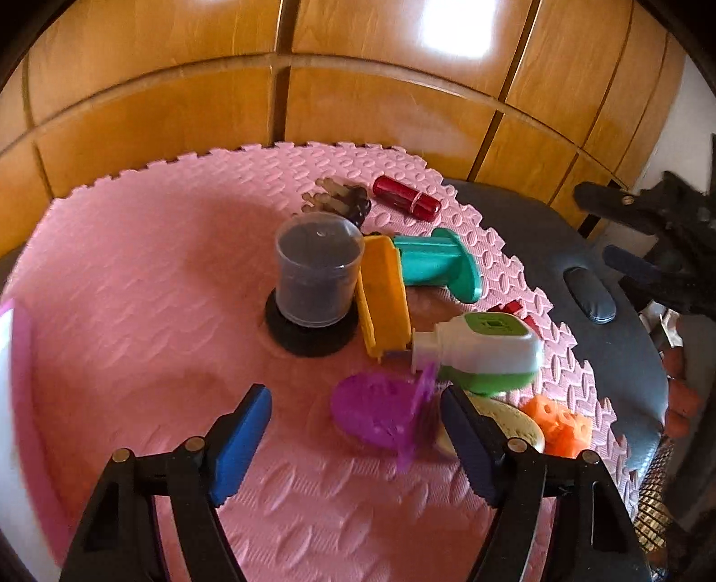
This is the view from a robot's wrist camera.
deeper of the spot at column 470, row 510 and the pink mat at pixel column 145, row 277 ... The pink mat at pixel column 145, row 277
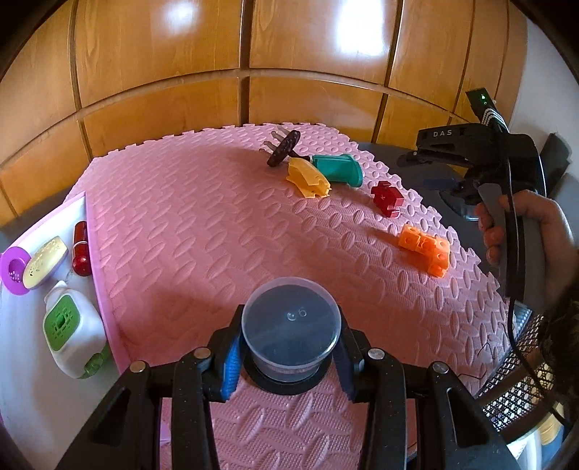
deeper of the spot at column 404, row 257 and the round translucent tub at pixel column 291, row 333 ... The spot at column 404, row 257
